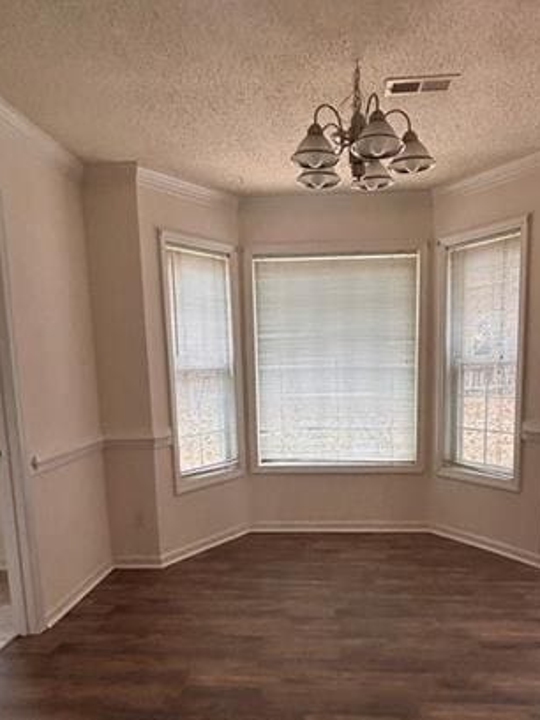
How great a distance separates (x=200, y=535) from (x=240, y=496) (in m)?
0.51

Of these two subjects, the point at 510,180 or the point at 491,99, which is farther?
the point at 510,180

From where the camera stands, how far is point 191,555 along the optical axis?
4007mm

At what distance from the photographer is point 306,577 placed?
137 inches

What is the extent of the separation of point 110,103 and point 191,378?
1843 mm

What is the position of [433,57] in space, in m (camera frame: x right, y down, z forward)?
(0.68, -1.21, 2.53)

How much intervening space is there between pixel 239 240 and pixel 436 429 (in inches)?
83.3

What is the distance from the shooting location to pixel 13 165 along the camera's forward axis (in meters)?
3.12

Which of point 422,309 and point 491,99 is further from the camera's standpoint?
point 422,309

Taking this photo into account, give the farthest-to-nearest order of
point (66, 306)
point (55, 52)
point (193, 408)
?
point (193, 408)
point (66, 306)
point (55, 52)

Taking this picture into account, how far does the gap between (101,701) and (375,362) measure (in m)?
3.05

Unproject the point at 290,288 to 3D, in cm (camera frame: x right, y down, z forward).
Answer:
(17, -51, 456)

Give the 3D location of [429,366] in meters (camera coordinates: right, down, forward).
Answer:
(1.24, 0.08, 4.37)

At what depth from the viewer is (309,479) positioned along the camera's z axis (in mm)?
4494

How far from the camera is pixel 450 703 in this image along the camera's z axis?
6.91ft

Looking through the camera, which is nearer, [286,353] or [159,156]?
[159,156]

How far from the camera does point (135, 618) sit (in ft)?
9.90

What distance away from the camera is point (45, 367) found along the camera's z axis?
3.24 metres

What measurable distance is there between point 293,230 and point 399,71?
1942mm

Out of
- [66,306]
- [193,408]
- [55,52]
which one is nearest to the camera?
[55,52]

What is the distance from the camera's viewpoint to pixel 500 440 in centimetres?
393

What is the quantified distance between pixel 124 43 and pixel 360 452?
122 inches

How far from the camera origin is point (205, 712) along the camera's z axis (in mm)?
2123
